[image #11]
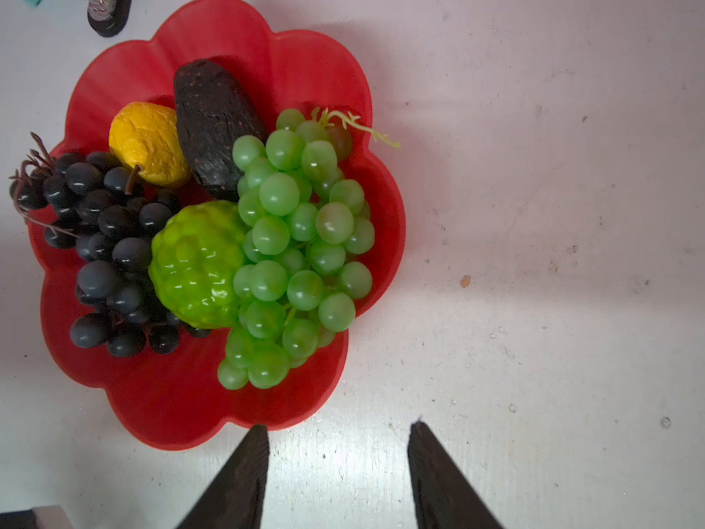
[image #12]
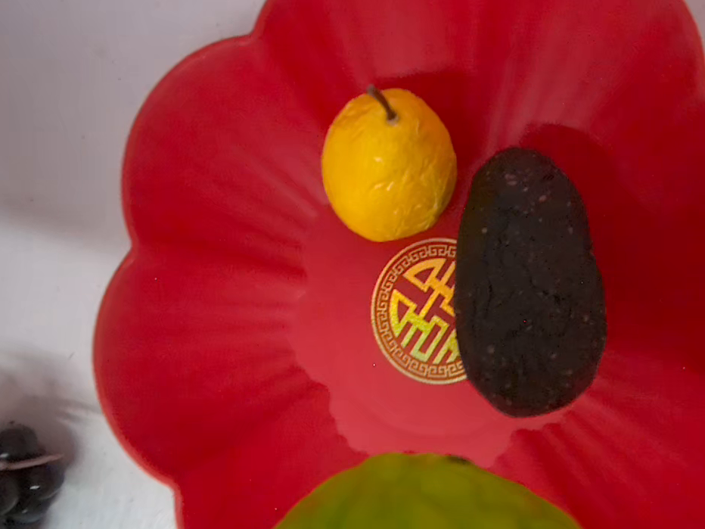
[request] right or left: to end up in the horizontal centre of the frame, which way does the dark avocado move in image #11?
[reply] Right
